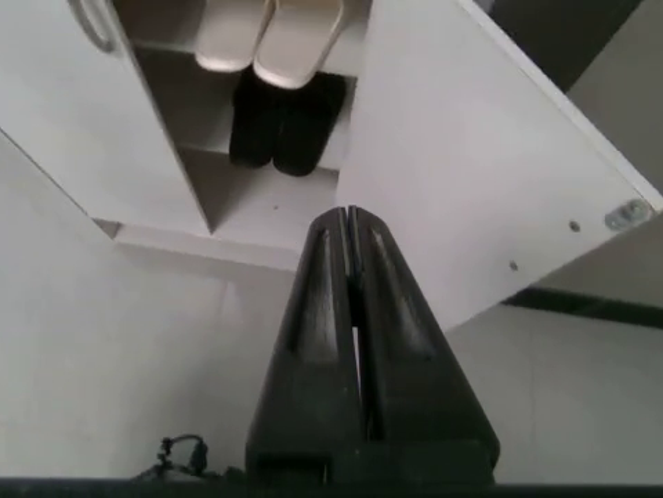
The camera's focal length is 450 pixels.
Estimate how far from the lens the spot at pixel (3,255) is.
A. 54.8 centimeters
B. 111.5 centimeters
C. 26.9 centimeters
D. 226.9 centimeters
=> B
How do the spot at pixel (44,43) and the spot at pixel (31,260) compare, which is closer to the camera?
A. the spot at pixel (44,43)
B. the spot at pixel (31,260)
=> A
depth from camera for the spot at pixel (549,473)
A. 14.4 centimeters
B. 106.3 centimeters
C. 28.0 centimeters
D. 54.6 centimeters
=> B
